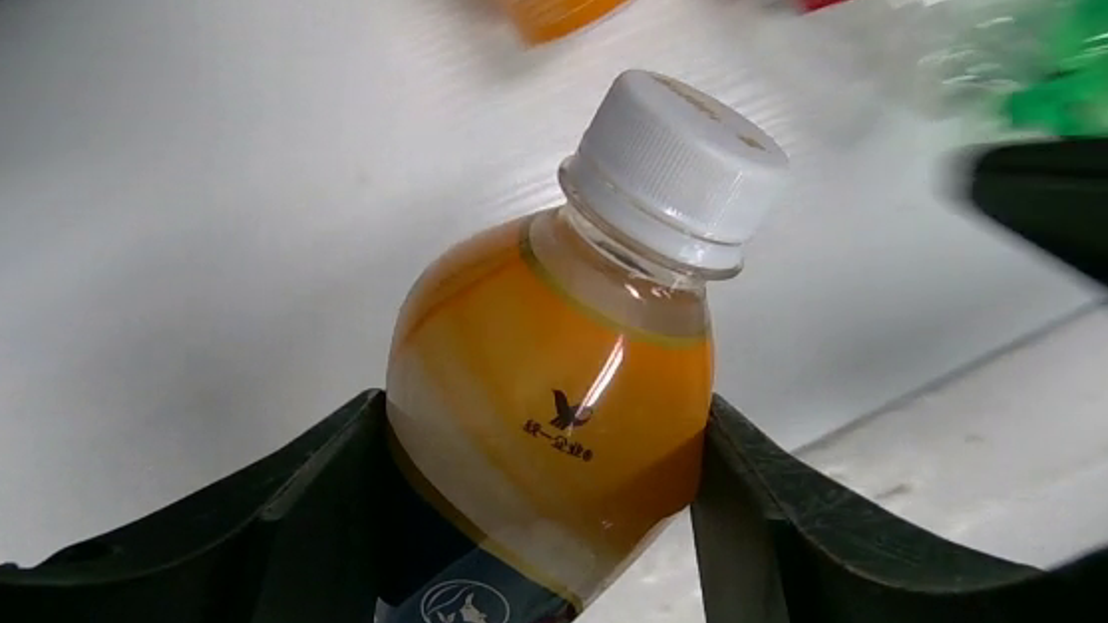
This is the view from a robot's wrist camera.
**Question:** The white cap at column 671, row 166 width? Tell me briefly.
**Answer:** Around 2.9 cm across.

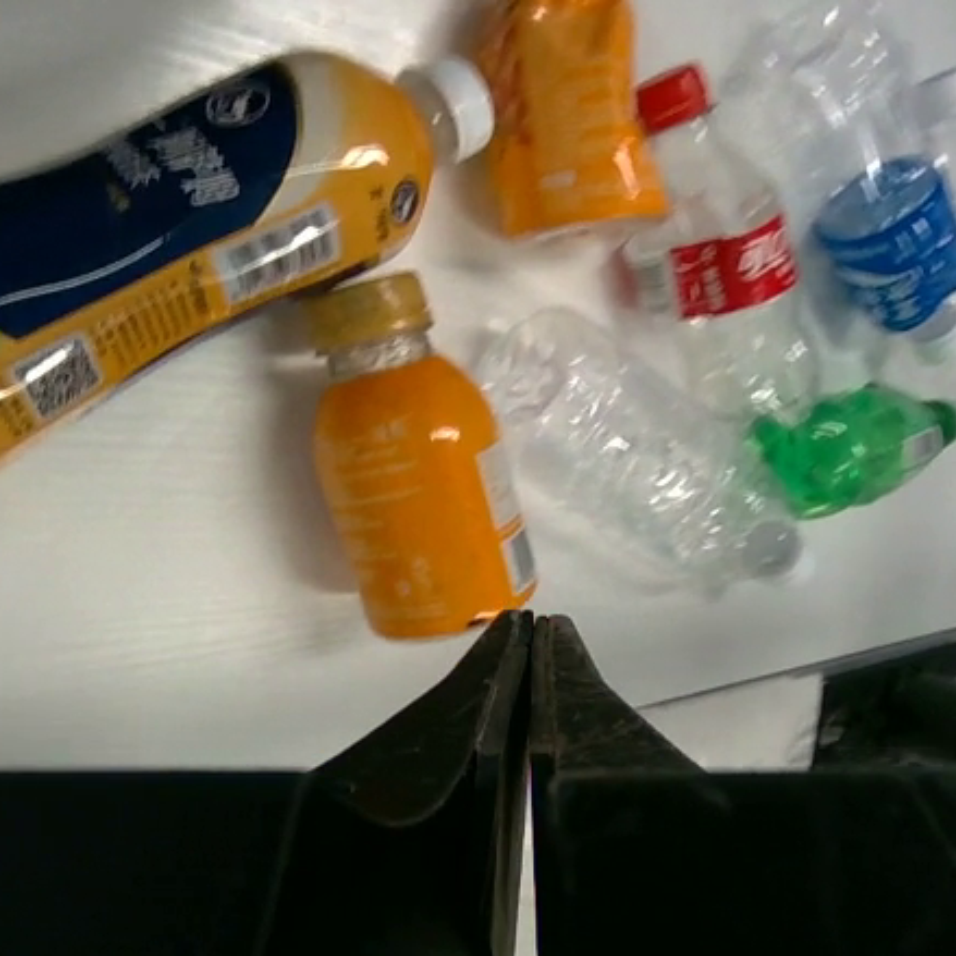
**Question:** The orange bottle at column 408, row 440 width? Tell me briefly.
**Answer:** Around 5.9 cm across.

